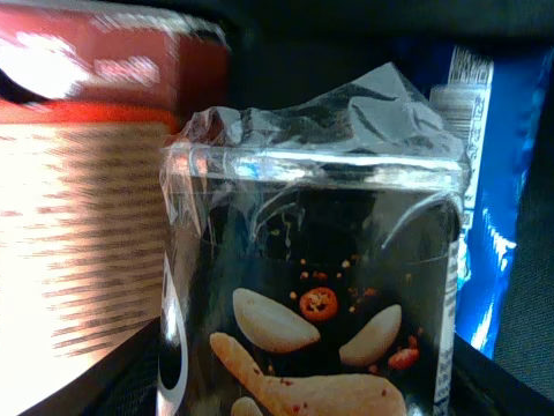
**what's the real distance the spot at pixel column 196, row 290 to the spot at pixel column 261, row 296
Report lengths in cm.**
1.2cm

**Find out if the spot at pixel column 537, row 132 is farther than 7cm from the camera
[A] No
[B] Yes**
B

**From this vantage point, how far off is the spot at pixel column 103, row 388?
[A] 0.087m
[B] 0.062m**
B

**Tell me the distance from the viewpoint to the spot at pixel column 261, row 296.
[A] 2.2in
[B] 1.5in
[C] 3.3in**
A

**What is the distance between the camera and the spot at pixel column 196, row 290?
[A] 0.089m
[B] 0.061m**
B

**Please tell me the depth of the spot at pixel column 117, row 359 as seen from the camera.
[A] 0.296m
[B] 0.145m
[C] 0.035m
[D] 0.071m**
D

